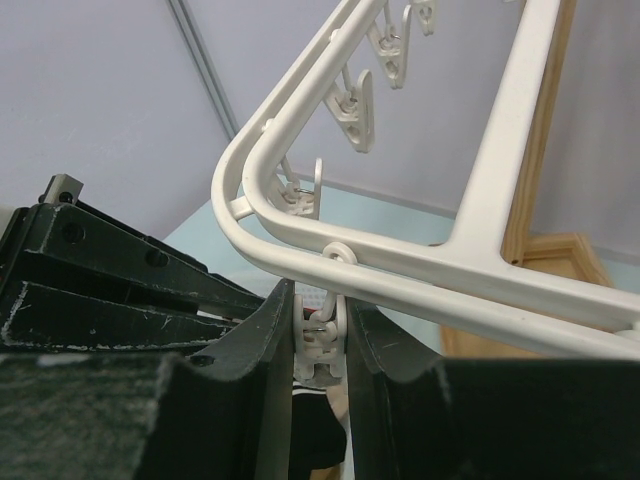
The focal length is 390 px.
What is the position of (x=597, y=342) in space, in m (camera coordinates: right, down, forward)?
(0.065, 0.024, 0.091)

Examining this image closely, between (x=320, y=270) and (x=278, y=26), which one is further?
(x=278, y=26)

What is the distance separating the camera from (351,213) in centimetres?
84.6

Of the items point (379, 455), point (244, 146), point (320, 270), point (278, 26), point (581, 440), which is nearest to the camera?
point (581, 440)

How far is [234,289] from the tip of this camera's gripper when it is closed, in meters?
0.054

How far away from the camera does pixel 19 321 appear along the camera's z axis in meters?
0.137

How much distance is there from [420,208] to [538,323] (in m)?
0.734

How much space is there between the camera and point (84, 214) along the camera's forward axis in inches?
6.17

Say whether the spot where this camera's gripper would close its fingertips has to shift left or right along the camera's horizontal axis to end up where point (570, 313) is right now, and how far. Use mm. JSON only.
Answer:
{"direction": "right", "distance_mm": 65}

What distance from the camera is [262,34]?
0.753m

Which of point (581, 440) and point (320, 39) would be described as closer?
point (581, 440)

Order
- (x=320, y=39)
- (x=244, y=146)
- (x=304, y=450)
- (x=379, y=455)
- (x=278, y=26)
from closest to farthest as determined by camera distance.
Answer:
1. (x=379, y=455)
2. (x=244, y=146)
3. (x=320, y=39)
4. (x=304, y=450)
5. (x=278, y=26)

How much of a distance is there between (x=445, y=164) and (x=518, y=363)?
72.3 centimetres

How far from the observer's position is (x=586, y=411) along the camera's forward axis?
0.031 m

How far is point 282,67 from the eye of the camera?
0.781 m

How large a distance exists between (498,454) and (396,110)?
0.720 meters

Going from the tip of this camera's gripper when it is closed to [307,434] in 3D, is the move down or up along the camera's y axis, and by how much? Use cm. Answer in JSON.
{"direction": "down", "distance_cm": 21.7}

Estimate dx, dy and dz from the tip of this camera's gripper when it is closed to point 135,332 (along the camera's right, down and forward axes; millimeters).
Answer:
(-78, 21, 12)

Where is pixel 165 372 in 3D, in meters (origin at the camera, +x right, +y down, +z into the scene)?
(-0.014, 0.011, 0.033)

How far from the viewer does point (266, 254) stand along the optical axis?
0.124 m

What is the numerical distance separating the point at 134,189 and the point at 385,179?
0.549 metres

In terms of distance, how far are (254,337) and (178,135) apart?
3.026ft

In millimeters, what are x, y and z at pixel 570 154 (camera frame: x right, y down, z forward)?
(360, -128, 566)

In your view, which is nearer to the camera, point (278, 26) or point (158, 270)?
point (158, 270)

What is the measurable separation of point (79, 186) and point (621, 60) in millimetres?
574

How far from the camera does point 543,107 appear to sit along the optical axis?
439 mm

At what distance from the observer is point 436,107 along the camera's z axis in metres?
0.643
